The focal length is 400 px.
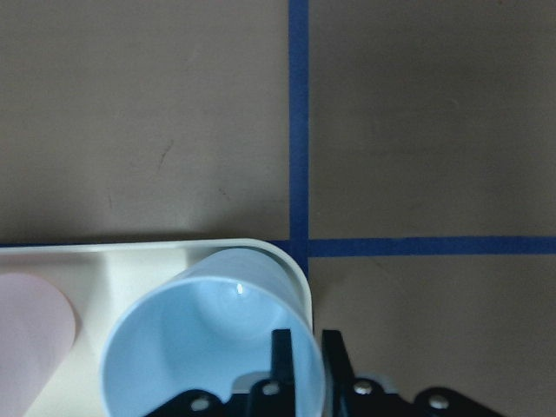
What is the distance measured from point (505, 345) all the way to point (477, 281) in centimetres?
4.2

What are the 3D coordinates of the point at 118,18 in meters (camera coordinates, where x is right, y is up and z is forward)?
(-0.080, 0.095, 0.199)

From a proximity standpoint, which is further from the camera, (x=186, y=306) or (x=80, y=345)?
(x=80, y=345)

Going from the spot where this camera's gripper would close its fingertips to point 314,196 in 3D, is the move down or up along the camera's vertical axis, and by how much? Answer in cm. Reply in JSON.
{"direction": "up", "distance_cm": 6.5}

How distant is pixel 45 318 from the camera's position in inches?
7.49

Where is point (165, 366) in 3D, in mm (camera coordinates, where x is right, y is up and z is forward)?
(-48, -66, 169)

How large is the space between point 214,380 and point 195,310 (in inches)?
1.50

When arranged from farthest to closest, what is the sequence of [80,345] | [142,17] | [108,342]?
1. [80,345]
2. [142,17]
3. [108,342]

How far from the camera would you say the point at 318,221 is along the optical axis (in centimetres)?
21.4

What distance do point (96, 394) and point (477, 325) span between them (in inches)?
8.52

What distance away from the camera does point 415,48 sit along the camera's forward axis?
0.201m

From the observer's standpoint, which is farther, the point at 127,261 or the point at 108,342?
the point at 127,261

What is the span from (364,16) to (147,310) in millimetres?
169

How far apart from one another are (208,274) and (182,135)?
90mm

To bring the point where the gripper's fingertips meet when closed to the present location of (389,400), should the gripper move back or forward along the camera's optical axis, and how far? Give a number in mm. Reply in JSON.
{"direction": "back", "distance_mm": 49}

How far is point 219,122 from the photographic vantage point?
20.6cm

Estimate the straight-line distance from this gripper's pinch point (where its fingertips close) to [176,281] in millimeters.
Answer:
61

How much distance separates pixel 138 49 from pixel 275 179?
0.094 m

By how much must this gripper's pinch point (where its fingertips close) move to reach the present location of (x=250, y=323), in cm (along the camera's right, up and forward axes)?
(-2.8, -0.4, 5.8)

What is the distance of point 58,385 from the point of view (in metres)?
0.226

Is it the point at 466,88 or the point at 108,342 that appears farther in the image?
the point at 466,88

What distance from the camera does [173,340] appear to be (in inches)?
7.14

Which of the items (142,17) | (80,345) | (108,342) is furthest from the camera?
(80,345)

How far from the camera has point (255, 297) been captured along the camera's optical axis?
0.708 feet

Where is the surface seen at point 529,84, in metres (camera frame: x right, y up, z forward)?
(0.126, 0.064, 0.203)

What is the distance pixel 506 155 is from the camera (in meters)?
0.208

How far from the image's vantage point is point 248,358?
0.674 ft
